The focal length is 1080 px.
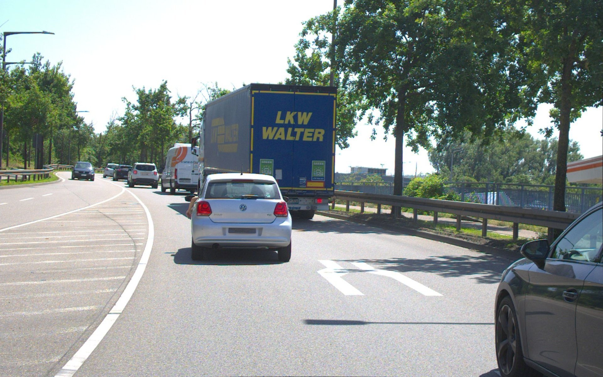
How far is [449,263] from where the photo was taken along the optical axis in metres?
18.5

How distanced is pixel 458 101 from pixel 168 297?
61.7 feet

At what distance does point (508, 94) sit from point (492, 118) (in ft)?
6.53

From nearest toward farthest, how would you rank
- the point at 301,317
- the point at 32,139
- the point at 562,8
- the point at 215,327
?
the point at 215,327 → the point at 301,317 → the point at 562,8 → the point at 32,139

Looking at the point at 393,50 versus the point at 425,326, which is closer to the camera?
the point at 425,326

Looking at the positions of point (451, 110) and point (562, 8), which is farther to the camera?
point (451, 110)

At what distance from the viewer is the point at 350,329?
10481 millimetres

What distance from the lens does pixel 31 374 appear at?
25.9 ft

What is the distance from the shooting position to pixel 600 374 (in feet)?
19.2

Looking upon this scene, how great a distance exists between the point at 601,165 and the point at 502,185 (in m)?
10.6

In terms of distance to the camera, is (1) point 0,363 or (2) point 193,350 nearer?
(1) point 0,363

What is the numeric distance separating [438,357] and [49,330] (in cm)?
362

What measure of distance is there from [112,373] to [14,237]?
15032 millimetres

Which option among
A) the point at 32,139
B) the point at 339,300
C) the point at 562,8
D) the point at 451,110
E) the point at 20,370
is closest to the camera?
the point at 20,370

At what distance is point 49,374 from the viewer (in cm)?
789

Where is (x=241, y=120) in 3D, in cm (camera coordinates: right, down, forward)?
(-190, -213, 3564)

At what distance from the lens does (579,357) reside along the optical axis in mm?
6145

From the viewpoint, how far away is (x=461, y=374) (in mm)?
8272

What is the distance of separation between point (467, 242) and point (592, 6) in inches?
251

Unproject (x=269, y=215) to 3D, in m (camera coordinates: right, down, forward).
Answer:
(-0.48, 0.49, 17.11)

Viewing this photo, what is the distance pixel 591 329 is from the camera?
5.94 m

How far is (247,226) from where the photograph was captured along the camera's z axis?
55.9 ft

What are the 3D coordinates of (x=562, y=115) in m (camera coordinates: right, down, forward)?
(5.60, -1.47, 22.94)
